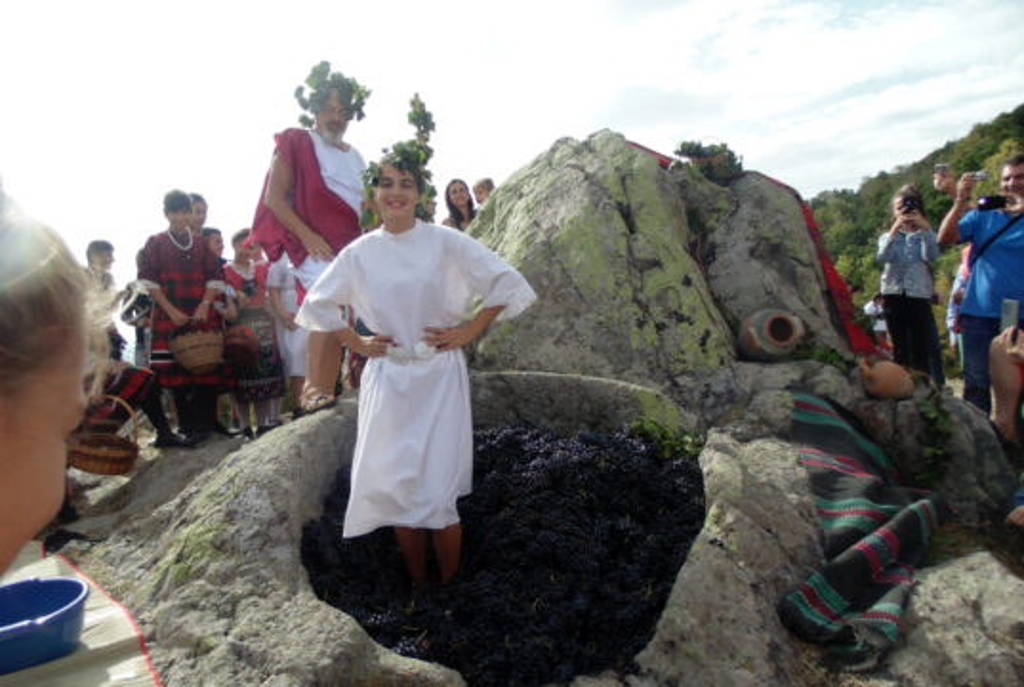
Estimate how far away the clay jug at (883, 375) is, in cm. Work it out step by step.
Edge pixels: (861, 378), (913, 378)
Physical size ≈ 36.1 cm
Apparent size = 913 − 861 = 52 px
Focal length ≈ 660 px
Distance = focal length × physical size / apparent size = 660 × 36.1 / 52 = 458.2 cm
